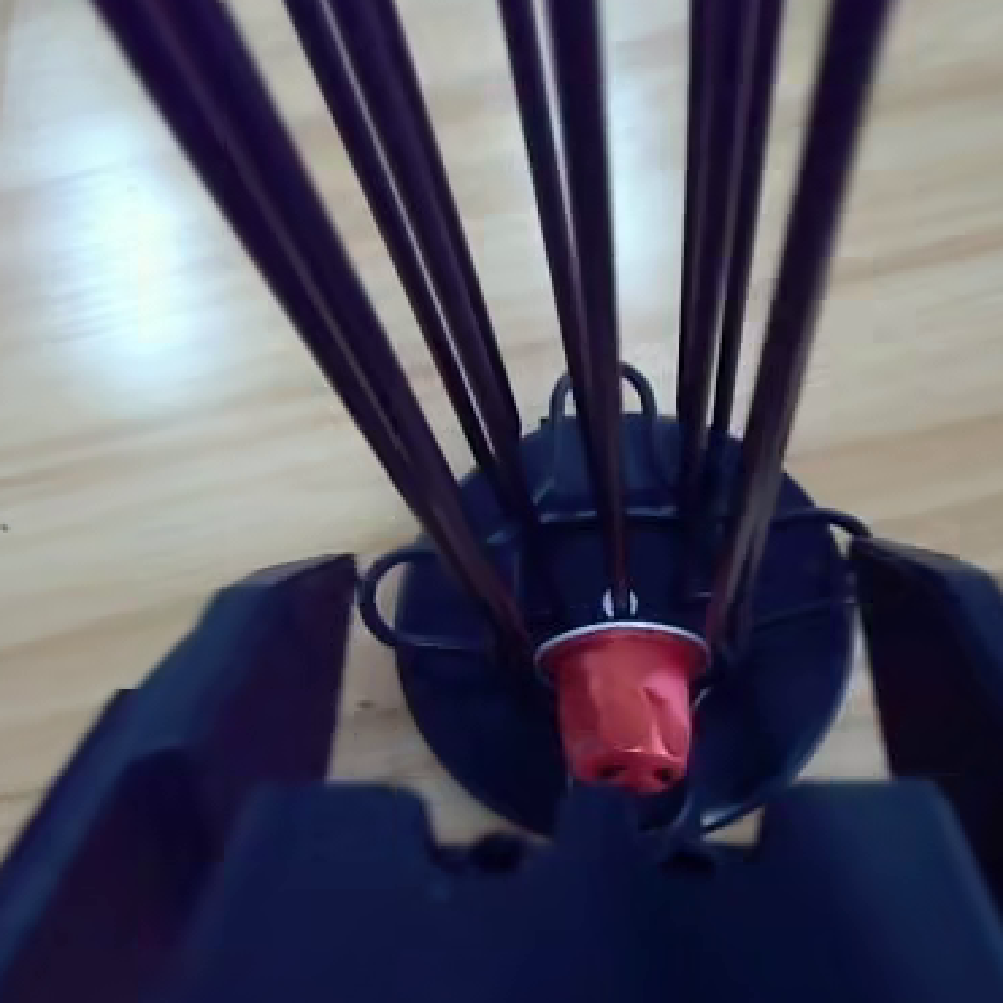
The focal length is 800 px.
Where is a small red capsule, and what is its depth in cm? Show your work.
Pixel: (617, 701)
Opposite edges: (554, 693), (693, 715)
Size in the image = √((693 - 554)² + (715 - 693)²) = 141 px
Physical size ≈ 2.7 cm
Depth = focal length × physical size / size in the image = 800 × 2.7 / 141 = 15.3 cm
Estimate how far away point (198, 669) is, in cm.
8.3
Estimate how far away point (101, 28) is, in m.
0.294
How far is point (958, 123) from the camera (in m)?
0.248
